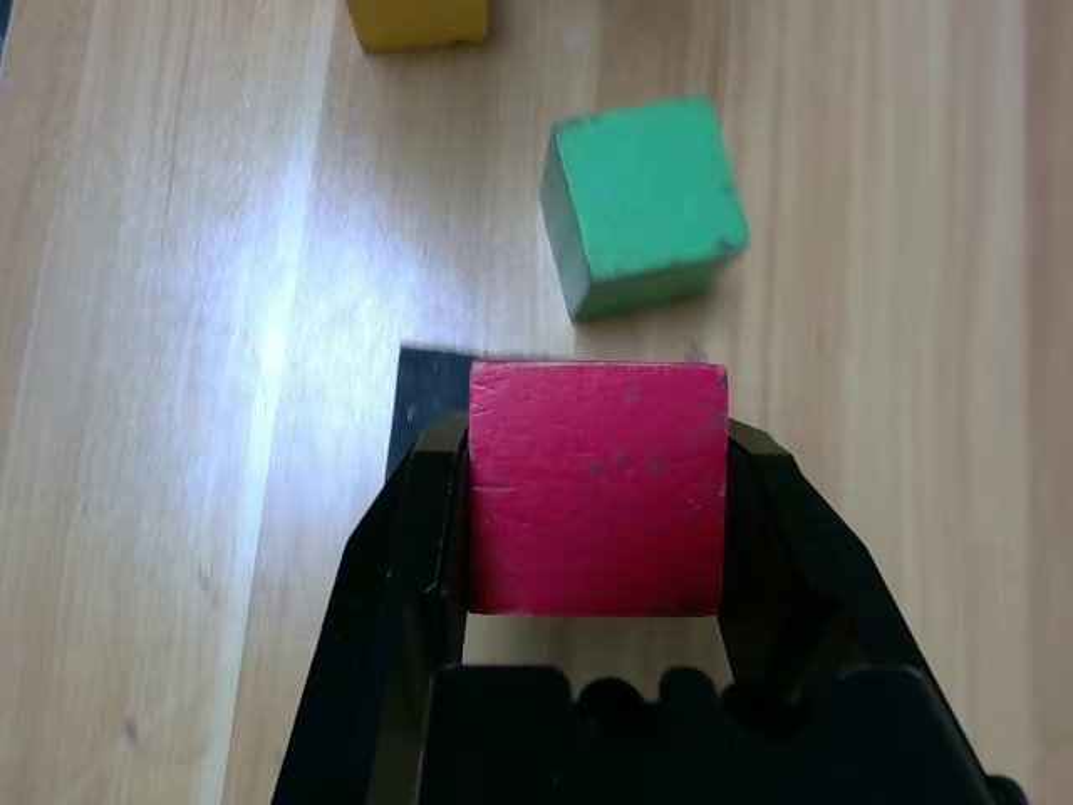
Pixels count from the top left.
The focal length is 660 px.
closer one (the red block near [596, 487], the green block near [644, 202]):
the red block
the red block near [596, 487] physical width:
4 cm
